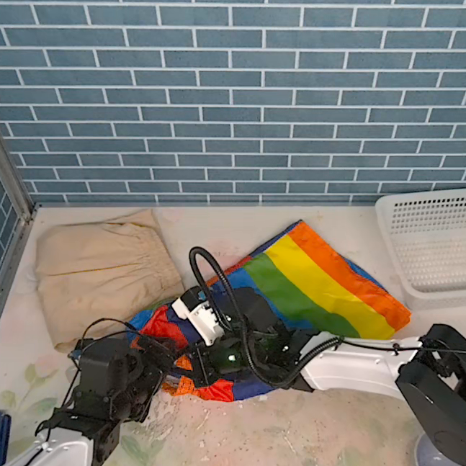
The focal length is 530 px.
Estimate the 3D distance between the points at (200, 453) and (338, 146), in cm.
68.0
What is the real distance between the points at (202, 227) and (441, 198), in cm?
52.7
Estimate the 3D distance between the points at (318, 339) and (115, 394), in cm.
28.0
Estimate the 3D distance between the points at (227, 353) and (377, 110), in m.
0.598
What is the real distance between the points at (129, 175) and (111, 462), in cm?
63.1
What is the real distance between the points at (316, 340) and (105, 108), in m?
0.673
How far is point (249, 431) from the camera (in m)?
0.900
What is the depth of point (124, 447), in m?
0.881
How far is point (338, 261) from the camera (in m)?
1.123
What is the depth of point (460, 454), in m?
0.548
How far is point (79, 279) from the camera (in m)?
1.050
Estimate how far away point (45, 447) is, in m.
0.578
